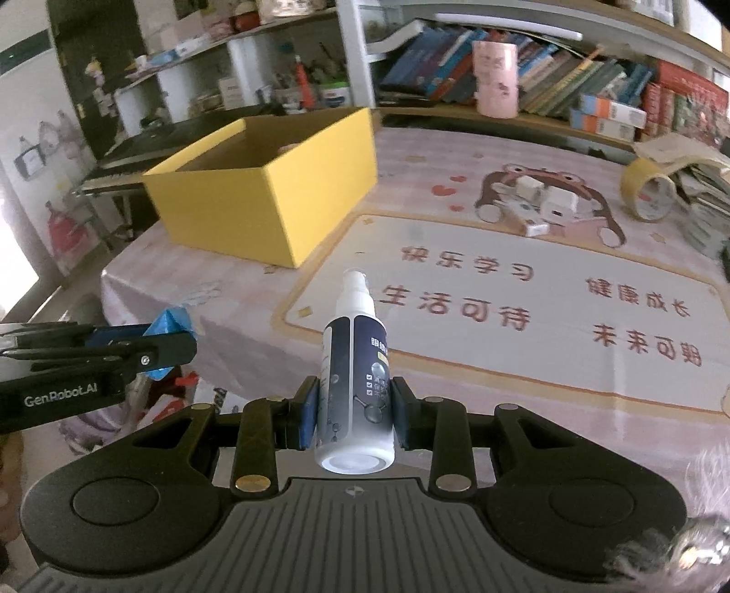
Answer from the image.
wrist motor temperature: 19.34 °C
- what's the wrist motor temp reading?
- The wrist motor temperature reads 19.34 °C.
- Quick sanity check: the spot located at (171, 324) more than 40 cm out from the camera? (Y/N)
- N
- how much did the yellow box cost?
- can't tell from the photo
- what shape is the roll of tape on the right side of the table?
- a round ring
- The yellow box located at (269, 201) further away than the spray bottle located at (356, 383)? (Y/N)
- Y
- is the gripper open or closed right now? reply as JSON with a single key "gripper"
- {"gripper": "closed"}
